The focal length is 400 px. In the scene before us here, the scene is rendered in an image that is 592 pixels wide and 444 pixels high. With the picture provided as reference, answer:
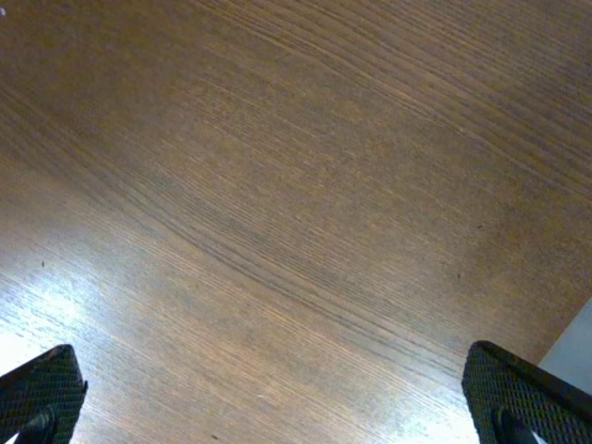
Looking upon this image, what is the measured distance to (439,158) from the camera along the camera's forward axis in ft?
0.937

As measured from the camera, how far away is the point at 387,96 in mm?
283

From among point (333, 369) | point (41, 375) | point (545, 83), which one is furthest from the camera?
point (333, 369)

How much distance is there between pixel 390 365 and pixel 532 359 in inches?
4.05

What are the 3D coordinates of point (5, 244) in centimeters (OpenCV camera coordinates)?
(-25.2, 2.0, 33.3)

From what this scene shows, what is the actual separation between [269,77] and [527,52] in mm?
173

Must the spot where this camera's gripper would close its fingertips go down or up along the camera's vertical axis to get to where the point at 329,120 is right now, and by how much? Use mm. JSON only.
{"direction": "up", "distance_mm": 107}

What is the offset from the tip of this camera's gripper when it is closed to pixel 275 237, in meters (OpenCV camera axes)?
(-0.011, -0.022, 0.212)

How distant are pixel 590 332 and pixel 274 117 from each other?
0.896 feet

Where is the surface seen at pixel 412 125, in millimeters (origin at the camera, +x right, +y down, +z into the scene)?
(81, -68, 284)

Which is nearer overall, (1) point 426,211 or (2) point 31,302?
(1) point 426,211

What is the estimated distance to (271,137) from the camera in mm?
295

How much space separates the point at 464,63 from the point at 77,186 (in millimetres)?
305

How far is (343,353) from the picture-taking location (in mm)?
316

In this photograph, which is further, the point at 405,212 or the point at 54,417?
the point at 405,212

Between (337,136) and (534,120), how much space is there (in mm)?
132

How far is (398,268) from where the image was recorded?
301 mm

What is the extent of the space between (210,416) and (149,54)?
29.7 centimetres

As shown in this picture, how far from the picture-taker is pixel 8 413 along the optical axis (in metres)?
0.067

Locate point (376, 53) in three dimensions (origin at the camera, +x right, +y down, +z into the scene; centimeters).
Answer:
(5.6, -11.6, 27.9)

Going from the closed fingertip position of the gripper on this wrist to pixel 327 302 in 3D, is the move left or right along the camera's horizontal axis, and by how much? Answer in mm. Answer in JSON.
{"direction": "right", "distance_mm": 29}

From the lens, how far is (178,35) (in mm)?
290

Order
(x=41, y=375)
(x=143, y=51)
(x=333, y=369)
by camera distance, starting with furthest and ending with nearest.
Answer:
(x=333, y=369)
(x=143, y=51)
(x=41, y=375)

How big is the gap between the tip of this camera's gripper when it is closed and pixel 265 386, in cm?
25.5

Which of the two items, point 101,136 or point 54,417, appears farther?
point 101,136

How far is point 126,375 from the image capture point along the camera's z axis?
1.119 feet

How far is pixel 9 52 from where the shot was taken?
0.305m
